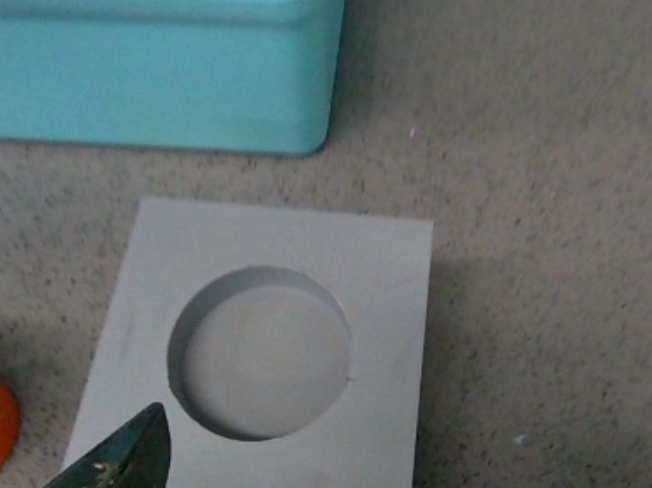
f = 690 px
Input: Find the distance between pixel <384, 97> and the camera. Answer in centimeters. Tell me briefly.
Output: Seen from the camera, pixel <384, 97> lies at a depth of 32.2 cm.
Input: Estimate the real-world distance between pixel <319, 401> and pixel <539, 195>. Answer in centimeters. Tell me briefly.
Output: A string stretched from pixel <319, 401> to pixel <539, 195> would measure 15.4 cm.
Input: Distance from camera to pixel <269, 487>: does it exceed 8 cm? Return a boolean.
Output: True
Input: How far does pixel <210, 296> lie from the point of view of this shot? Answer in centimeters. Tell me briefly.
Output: Pixel <210, 296> appears at a camera distance of 19.7 cm.
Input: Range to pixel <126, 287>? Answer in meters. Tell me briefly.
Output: In this image, the depth of pixel <126, 287> is roughly 0.195 m.
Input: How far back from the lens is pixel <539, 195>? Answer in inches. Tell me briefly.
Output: The camera sees pixel <539, 195> at a depth of 11.5 in.
